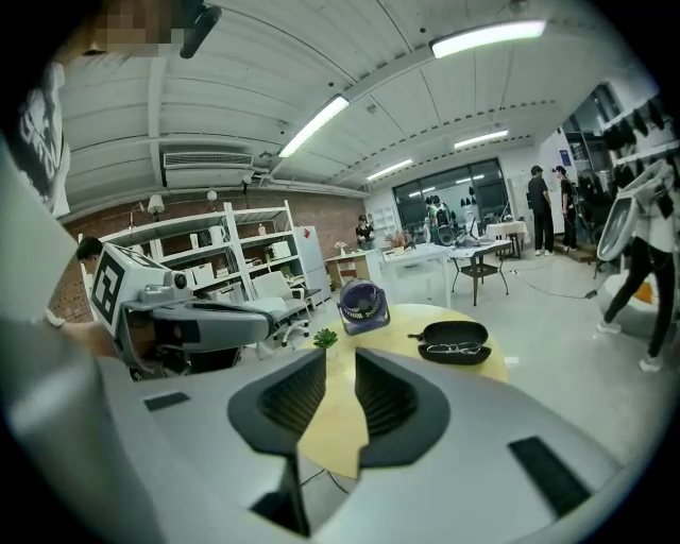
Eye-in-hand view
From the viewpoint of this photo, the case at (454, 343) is 0.332 m away.
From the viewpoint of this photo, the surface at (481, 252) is 1.350 m away.
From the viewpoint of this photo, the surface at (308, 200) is 3.792 m away.
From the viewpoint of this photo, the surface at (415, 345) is 0.390 m away.
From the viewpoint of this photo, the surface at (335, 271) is 3.776 m away.
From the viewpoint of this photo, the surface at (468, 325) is 0.342 m away.
